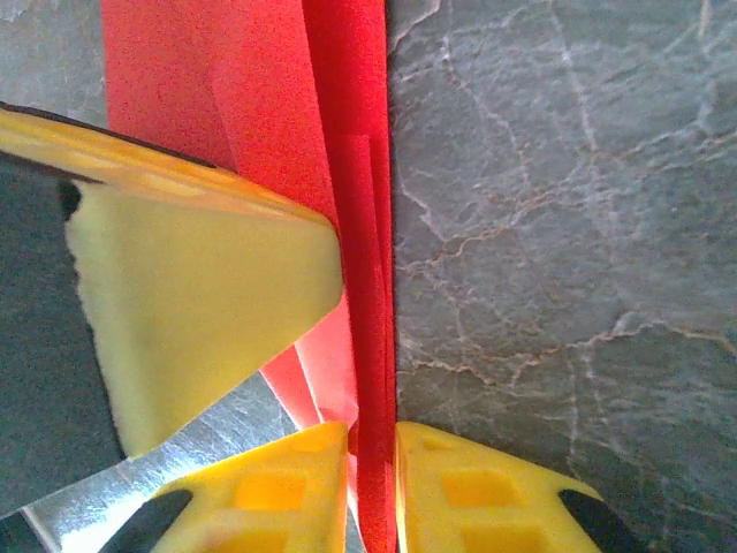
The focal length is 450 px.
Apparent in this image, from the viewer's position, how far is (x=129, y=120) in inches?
4.93

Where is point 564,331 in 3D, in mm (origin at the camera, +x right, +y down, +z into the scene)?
(30, 9, 69)

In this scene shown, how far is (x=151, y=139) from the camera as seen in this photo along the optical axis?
4.76 inches

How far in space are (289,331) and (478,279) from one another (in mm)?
32

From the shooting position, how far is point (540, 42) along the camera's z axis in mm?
64

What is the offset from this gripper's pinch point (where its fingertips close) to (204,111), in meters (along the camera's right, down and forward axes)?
(-0.040, -0.073, 0.013)

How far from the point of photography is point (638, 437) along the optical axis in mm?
66

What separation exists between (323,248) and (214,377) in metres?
0.03

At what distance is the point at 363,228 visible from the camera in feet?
0.27

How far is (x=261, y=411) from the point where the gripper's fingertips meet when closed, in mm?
40

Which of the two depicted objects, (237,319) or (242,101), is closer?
(237,319)

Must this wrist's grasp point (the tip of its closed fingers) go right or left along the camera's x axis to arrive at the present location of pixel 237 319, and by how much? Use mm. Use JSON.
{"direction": "left", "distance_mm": 19}

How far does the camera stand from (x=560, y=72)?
6.3 cm

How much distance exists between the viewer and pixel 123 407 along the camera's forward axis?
0.06 m

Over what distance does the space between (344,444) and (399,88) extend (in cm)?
6.4

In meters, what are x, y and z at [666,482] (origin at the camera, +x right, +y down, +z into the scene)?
(0.042, 0.030, 0.064)

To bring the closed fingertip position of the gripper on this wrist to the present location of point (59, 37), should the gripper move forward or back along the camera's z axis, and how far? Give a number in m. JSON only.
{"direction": "forward", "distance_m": 0.057}

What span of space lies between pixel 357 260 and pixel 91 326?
0.04m

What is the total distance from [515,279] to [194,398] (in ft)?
0.17

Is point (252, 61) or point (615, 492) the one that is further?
point (252, 61)

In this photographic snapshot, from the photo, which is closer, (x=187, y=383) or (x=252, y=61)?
(x=187, y=383)

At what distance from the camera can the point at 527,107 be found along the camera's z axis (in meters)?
0.07

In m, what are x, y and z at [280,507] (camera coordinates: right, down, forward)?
(-0.015, 0.038, 0.072)

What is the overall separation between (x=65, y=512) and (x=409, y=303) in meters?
0.27

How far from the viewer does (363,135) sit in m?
0.08
